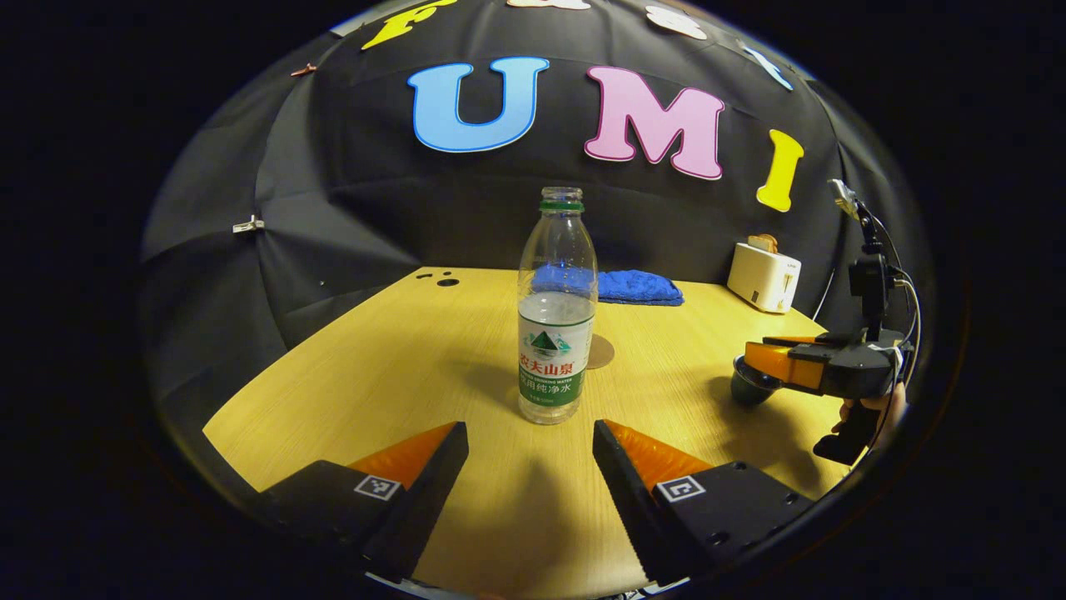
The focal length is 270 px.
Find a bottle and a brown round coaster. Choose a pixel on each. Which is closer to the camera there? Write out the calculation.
Bottle: at (556, 269), depth ≈ 17.4 cm
Brown round coaster: at (601, 352), depth ≈ 35.9 cm
Compare the depths: 17.4 < 35.9
Answer: bottle
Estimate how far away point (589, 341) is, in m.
0.210
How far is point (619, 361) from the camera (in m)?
0.341
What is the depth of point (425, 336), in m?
0.379
